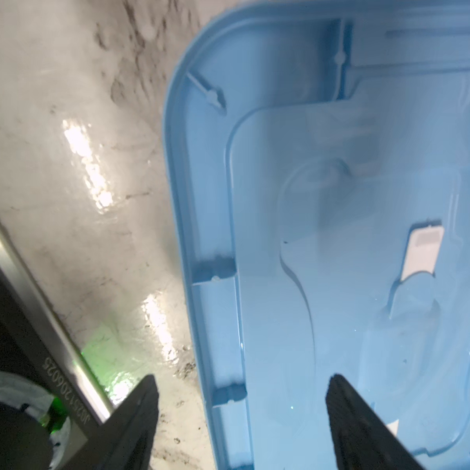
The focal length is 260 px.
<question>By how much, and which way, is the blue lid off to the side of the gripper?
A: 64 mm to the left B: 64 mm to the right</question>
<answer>B</answer>
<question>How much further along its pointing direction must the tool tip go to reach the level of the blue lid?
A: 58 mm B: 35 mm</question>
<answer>A</answer>
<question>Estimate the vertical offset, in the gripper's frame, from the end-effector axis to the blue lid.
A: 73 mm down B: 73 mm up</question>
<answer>B</answer>
